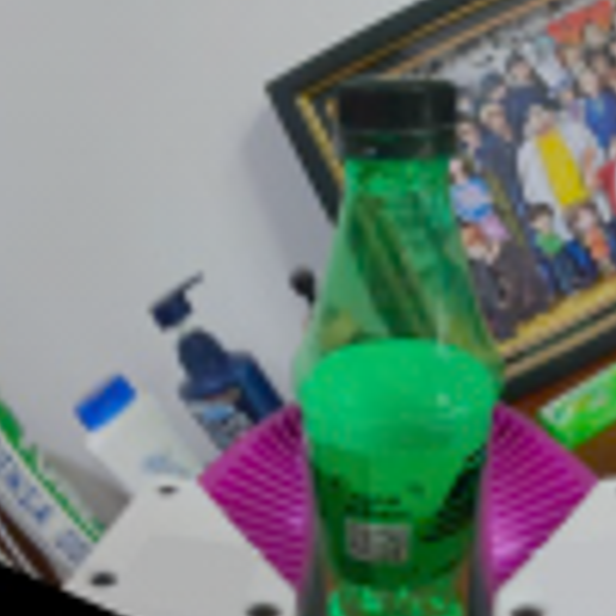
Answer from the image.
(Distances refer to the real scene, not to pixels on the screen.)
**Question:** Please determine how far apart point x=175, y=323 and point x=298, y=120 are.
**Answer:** roughly 19.5 centimetres

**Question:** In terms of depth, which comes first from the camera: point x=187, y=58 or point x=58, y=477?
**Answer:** point x=58, y=477

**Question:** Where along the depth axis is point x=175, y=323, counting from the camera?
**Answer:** About 41.5 centimetres.

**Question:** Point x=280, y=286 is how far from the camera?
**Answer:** 56.6 centimetres from the camera.

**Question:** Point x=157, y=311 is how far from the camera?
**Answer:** 41.2 centimetres.

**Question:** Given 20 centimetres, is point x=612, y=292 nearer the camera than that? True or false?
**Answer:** false

